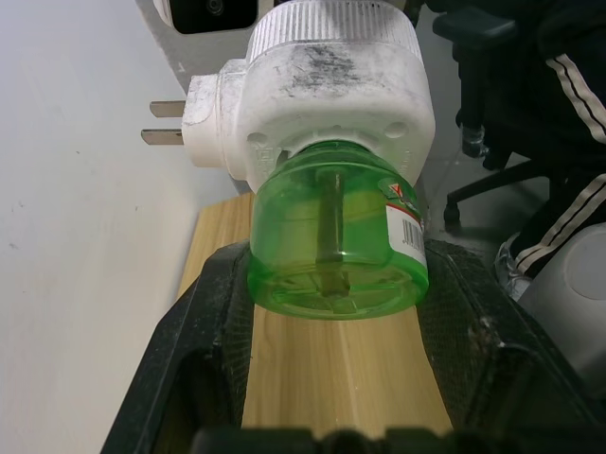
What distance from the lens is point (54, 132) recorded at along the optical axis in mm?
346

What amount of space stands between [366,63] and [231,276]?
0.193ft

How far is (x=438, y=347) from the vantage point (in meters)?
0.080

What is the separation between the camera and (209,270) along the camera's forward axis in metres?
0.081

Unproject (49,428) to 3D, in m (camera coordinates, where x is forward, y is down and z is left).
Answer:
(0.252, 0.140, 0.174)

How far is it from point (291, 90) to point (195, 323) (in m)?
0.055

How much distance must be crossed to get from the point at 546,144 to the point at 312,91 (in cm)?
89.6

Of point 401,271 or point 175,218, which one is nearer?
point 401,271

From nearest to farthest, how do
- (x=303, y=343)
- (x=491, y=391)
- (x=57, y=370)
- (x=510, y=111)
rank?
(x=491, y=391)
(x=57, y=370)
(x=303, y=343)
(x=510, y=111)

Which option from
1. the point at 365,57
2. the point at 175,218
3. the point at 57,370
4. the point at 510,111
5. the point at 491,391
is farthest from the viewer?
the point at 510,111

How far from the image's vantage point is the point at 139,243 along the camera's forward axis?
1.362 ft

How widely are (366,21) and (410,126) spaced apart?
30 mm

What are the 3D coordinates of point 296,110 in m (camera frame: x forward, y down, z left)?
(0.086, -0.027, 0.001)

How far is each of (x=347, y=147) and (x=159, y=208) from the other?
439 millimetres

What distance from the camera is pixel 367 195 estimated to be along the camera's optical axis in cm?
7.9

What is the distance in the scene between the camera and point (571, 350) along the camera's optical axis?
0.319 m

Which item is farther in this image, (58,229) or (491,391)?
(58,229)

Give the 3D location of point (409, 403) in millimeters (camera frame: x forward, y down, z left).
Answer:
(268, 129, -77)

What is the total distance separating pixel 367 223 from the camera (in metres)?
0.075

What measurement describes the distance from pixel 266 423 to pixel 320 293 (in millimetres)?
258

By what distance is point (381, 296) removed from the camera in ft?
0.277

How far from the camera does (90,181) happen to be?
1.215 feet

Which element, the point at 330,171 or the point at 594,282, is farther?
the point at 594,282
